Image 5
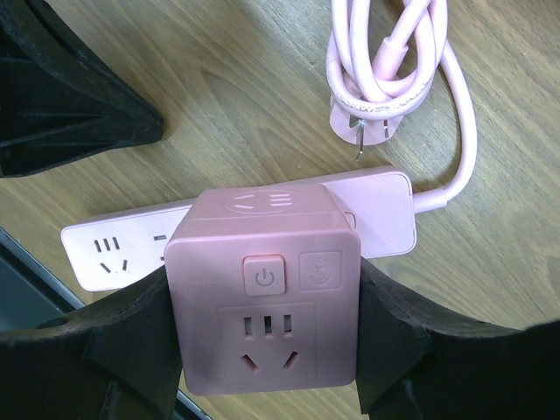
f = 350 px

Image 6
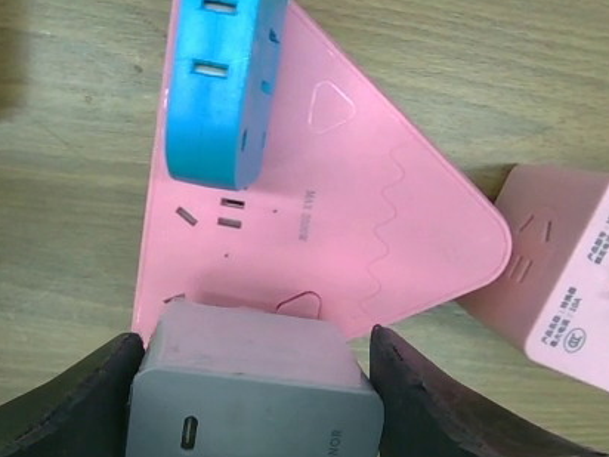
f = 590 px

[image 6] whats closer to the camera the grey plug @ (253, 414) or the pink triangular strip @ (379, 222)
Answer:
grey plug
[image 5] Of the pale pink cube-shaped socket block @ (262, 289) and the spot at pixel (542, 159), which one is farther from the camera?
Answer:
spot at pixel (542, 159)
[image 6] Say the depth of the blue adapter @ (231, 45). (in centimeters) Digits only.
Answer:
12.3
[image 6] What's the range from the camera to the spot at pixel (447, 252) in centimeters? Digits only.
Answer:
18.0
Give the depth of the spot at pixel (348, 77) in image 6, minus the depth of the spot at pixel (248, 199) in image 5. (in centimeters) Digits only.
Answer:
3.6
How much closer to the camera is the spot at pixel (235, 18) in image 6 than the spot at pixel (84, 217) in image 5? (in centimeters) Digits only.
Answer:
10.5
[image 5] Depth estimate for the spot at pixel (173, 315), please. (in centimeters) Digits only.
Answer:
11.3
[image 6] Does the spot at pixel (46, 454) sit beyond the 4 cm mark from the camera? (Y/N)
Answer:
Y
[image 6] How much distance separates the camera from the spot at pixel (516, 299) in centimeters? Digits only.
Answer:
18.6
